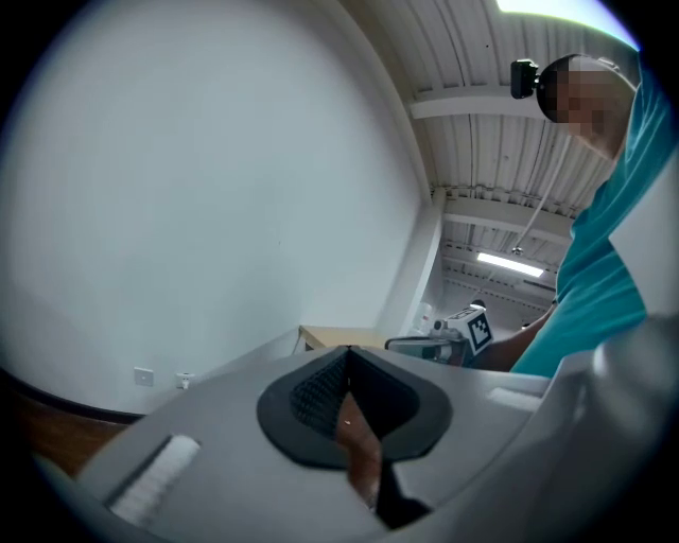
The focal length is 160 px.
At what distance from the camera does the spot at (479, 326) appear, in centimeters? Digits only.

21.6

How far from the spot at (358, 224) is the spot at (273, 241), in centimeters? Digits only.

62.1

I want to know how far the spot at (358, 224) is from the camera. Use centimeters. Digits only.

109.7

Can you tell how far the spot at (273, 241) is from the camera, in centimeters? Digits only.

68.5

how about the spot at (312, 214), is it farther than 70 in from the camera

No

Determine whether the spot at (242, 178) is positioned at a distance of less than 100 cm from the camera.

Yes

